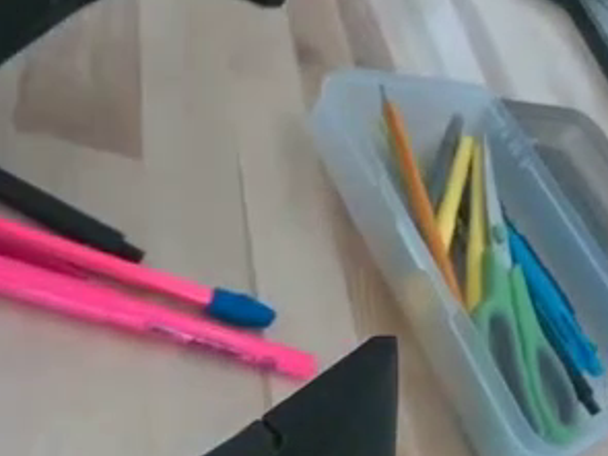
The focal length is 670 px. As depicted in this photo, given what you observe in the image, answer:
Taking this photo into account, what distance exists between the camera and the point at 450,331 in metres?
0.272

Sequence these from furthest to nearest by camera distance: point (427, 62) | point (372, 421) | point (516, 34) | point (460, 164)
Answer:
point (516, 34) > point (427, 62) > point (460, 164) > point (372, 421)

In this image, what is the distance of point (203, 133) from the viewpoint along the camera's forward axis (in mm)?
326

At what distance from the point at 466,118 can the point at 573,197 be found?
118 millimetres

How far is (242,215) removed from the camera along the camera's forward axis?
30.4cm

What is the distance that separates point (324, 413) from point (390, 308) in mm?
236

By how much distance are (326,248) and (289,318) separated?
0.047 meters

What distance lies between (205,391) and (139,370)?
0.90 inches

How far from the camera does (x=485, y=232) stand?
1.129 feet

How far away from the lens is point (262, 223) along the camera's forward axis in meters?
0.307

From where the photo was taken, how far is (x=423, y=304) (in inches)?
11.31

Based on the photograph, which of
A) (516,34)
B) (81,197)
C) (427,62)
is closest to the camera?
(81,197)

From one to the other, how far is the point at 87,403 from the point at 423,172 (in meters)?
0.218

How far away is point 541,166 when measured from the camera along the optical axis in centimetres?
38.3

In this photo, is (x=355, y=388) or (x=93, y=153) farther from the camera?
(x=93, y=153)

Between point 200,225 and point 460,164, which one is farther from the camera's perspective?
point 460,164

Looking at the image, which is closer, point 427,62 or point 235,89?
point 235,89

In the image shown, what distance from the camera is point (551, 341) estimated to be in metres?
0.327

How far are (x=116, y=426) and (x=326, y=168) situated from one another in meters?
0.174

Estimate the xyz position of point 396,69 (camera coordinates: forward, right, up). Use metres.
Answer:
(0.455, 0.064, 0.108)

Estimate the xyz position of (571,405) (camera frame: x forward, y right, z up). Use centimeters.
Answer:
(29.4, 12.5, -8.3)

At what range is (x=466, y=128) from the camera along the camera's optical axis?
401 mm

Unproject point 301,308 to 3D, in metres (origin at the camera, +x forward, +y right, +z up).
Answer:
(0.286, 0.000, -0.034)
